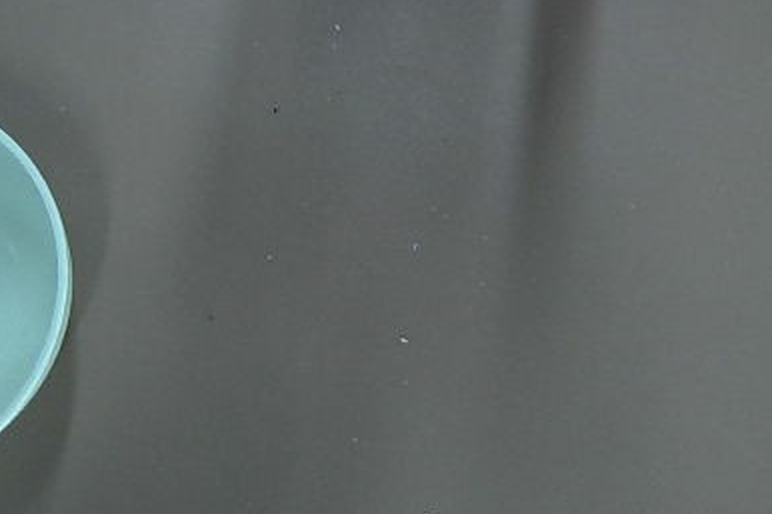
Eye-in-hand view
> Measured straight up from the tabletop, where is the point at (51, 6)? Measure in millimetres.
0
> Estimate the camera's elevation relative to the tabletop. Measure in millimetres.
360
